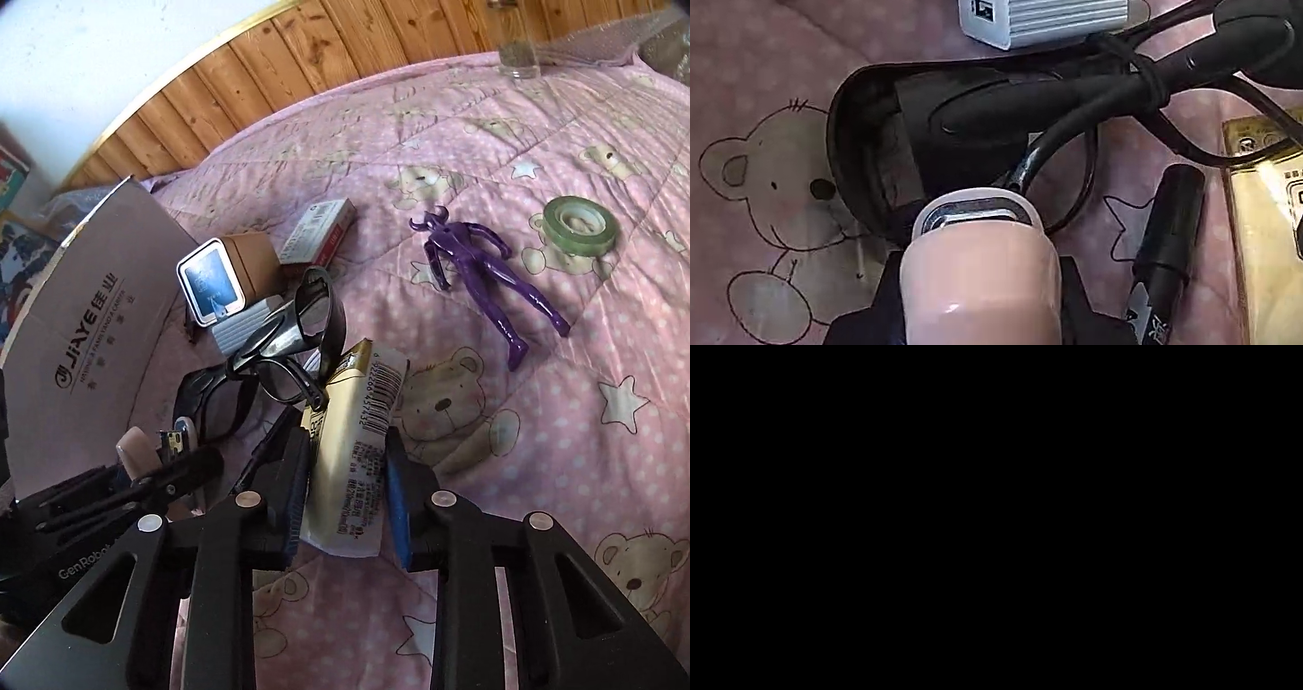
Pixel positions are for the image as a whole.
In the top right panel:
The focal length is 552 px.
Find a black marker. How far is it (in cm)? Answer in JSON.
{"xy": [1159, 308], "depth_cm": 12.7}
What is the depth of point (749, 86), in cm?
13.6
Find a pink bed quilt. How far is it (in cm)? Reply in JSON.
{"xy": [766, 193], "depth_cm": 12.5}
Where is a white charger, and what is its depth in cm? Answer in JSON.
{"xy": [1044, 5], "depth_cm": 14.7}
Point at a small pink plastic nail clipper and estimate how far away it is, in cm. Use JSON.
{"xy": [985, 327], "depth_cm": 7.3}
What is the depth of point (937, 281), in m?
0.078
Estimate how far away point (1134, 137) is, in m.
0.163
